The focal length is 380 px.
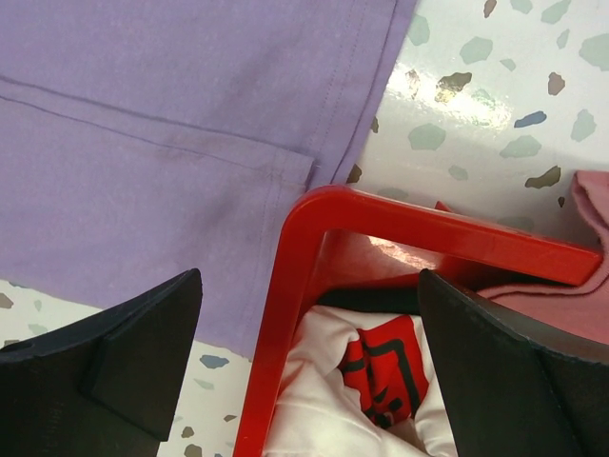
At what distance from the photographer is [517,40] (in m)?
0.18

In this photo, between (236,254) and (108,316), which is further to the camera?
(236,254)

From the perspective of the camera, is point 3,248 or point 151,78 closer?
point 151,78

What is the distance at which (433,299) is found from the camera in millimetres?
132

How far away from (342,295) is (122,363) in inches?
5.91

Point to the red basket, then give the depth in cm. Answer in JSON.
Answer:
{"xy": [304, 248], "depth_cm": 14.0}

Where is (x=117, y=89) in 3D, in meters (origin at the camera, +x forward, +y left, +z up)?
(0.201, 0.105, 0.078)

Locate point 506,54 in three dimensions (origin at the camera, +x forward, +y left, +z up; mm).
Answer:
(186, -98, 90)

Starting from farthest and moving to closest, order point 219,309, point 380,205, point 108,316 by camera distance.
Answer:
point 219,309
point 380,205
point 108,316

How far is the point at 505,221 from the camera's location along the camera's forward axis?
21.3cm

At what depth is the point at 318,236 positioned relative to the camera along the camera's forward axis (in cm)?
13.9

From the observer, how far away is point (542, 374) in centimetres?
6.9

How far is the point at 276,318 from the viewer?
151 millimetres

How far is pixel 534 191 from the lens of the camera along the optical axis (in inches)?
8.14

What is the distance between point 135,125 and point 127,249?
0.08 m

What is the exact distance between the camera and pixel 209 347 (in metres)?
0.25

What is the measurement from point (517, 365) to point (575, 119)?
0.568 feet

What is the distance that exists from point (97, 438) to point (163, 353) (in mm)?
34
